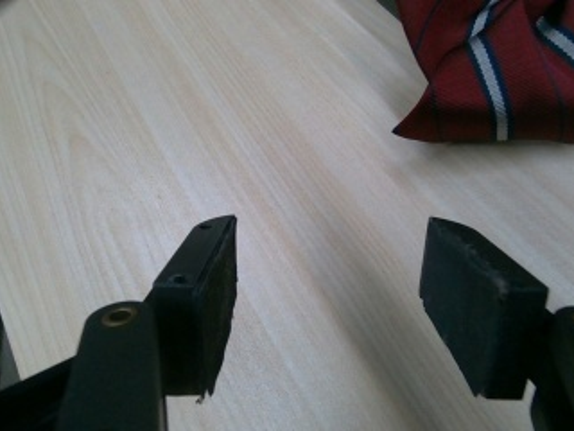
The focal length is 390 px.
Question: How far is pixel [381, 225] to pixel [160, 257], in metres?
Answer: 0.10

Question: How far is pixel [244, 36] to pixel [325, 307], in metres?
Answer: 0.14

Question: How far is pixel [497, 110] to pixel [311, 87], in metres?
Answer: 0.08

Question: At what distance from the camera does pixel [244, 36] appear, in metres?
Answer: 0.19

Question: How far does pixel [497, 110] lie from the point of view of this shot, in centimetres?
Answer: 13

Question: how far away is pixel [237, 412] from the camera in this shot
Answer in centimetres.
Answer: 15

